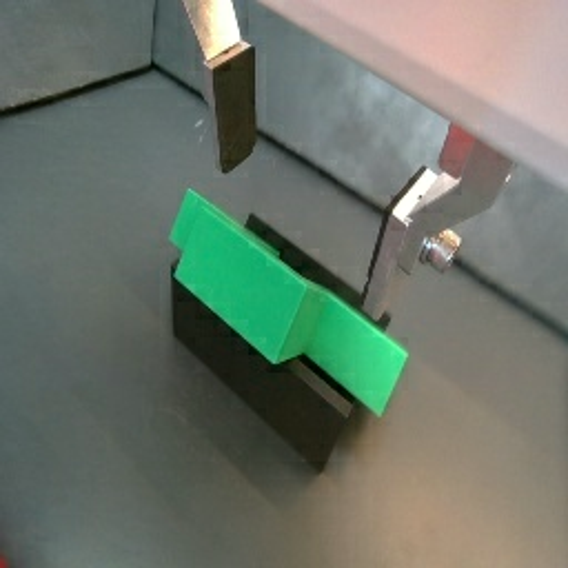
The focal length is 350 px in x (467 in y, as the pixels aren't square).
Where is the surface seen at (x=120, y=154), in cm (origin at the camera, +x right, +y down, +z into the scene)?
(-15.8, -10.0, 34.8)

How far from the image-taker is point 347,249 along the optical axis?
331mm

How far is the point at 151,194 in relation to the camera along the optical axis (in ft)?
1.056

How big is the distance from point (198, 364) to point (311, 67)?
1.007 ft

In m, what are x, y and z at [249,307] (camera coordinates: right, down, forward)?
(-0.013, 0.007, 0.158)

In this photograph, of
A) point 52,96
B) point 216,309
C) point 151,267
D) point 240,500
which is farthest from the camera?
point 52,96

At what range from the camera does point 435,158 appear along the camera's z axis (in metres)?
0.362

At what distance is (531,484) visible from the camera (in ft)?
0.744

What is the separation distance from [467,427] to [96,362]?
252 millimetres

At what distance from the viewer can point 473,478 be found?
221mm

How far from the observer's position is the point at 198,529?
0.176m

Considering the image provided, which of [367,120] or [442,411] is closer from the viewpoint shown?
[442,411]

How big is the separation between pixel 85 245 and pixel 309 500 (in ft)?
0.712

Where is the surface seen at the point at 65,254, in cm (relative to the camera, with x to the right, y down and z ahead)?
(-16.1, -1.8, 26.1)

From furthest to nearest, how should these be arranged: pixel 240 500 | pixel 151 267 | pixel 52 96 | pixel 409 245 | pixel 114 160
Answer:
pixel 52 96 → pixel 114 160 → pixel 151 267 → pixel 240 500 → pixel 409 245

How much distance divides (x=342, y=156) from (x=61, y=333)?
0.987ft

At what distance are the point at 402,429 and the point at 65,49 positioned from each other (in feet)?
1.467

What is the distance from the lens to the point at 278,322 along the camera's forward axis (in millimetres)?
154

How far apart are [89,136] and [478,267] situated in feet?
1.330

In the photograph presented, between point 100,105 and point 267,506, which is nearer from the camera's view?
point 267,506

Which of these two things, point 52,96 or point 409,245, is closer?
point 409,245

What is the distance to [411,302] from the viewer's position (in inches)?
12.06

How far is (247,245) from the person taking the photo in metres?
0.160
